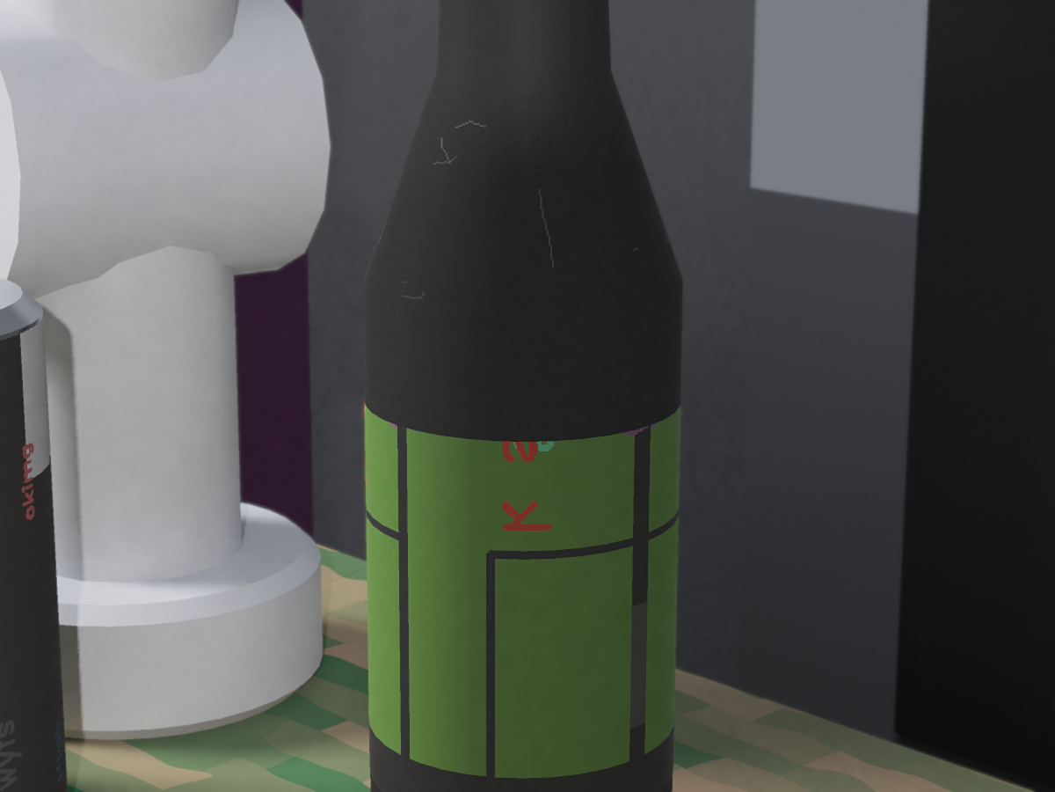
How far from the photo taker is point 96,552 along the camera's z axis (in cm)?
58.4

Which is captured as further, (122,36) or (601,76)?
(122,36)

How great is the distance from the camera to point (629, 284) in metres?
0.42

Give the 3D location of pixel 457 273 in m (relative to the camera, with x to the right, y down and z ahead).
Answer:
(-0.012, -0.022, 0.416)

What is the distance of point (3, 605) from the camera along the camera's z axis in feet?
1.62

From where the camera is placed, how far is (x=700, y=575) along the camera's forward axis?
2.11 m

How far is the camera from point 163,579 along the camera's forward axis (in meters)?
0.59

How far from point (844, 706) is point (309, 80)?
7.293ft

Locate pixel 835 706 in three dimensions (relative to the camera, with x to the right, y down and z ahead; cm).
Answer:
(35.5, 35.7, 271.3)

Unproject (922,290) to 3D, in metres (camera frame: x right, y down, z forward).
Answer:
(0.418, -0.111, 2.495)

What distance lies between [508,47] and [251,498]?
4.129ft

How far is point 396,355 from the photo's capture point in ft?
1.40

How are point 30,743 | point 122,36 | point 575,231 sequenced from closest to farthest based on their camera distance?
1. point 575,231
2. point 30,743
3. point 122,36

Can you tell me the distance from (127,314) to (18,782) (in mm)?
121

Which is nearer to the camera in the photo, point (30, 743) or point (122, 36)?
point (30, 743)

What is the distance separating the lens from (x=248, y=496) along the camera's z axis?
5.415ft

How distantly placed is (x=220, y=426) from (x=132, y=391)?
0.03 m

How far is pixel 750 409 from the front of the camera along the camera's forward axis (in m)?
3.96

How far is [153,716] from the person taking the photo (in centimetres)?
57.4

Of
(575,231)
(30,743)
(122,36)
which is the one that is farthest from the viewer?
(122,36)

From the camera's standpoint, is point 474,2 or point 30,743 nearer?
point 474,2

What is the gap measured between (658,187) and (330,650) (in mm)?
1369

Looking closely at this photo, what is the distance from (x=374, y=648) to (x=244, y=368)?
119.1 centimetres
